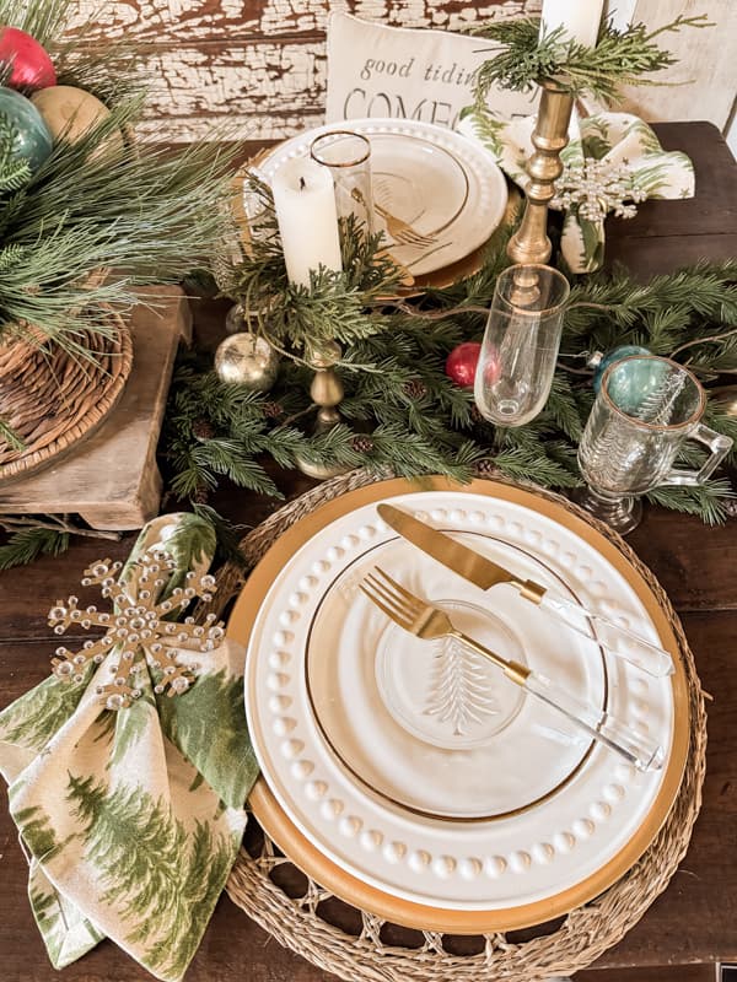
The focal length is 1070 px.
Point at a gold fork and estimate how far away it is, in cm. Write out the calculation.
Position in the image: (516, 672)
Endpoints: (364, 578), (661, 765)
Size in the image = √((661 − 364)² + (765 − 578)²) = 351 px
Real size ≈ 23.2 cm
Depth = focal length × real size / size in the image = 1070 × 23.2 / 351 = 70.7 cm
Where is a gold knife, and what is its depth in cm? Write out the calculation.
Position in the image: (527, 591)
Endpoints: (377, 510), (672, 669)
Size in the image = √((672 − 377)² + (669 − 510)²) = 335 px
Real size ≈ 23.7 cm
Depth = focal length × real size / size in the image = 1070 × 23.7 / 335 = 75.7 cm
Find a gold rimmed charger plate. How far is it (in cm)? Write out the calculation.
Position in the image: (430, 912)
Endpoints: (389, 481), (526, 923)
Size in the image = √((526 − 389)² + (923 − 481)²) = 463 px
Real size ≈ 29.2 cm
Depth = focal length × real size / size in the image = 1070 × 29.2 / 463 = 67.5 cm
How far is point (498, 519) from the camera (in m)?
0.79
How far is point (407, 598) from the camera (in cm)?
75.5
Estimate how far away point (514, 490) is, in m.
0.82
